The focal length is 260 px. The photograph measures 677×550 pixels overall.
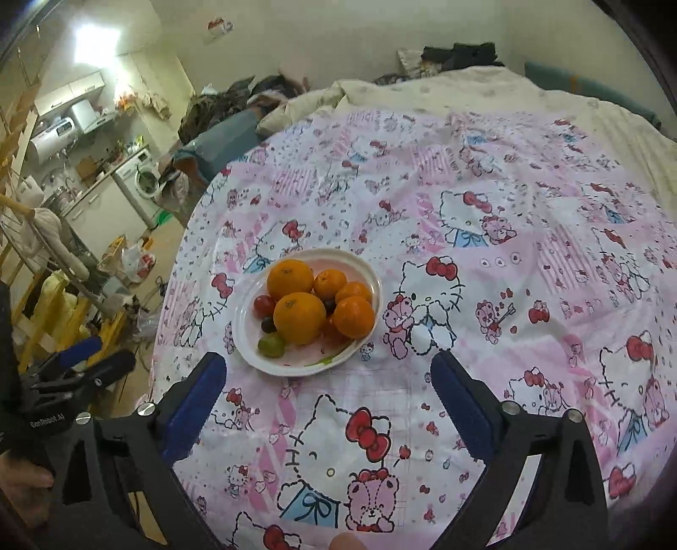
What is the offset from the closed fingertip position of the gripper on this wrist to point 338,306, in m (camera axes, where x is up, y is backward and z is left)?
(0.011, -0.140, -0.009)

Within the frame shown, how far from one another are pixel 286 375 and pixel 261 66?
160.9cm

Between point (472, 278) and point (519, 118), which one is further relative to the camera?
point (519, 118)

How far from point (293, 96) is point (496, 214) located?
3.995 feet

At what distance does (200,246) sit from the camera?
0.51 metres

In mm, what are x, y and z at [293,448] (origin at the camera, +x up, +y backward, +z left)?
(-163, -217, 33)

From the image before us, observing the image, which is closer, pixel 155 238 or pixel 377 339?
pixel 377 339

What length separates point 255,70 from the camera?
1.10 metres

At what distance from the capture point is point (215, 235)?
512mm

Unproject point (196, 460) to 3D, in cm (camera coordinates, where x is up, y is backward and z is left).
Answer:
(-20.4, -21.9, 15.0)

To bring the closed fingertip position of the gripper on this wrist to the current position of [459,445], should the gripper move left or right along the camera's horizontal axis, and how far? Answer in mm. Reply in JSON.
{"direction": "right", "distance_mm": 108}

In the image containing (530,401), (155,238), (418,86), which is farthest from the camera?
(155,238)

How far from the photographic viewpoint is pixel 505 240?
0.944 ft

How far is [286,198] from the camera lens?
53.2 centimetres

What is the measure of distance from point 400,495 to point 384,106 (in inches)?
36.50

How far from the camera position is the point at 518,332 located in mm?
225

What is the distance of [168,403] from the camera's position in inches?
2.76

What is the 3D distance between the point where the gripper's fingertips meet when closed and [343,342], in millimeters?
163

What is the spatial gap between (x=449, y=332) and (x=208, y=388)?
24.0 cm

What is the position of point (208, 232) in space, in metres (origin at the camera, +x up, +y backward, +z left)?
(0.109, -0.519, 0.260)

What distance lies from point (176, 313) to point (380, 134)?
25.65 inches

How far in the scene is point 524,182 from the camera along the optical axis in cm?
32.4

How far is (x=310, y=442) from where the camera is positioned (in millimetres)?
220

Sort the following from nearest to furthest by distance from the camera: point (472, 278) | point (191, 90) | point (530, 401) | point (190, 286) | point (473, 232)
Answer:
point (530, 401) → point (472, 278) → point (473, 232) → point (190, 286) → point (191, 90)

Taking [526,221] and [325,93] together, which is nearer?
[526,221]

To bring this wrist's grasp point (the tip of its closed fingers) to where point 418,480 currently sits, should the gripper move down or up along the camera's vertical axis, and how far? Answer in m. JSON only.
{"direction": "down", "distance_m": 0.125}

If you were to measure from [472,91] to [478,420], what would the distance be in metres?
1.24
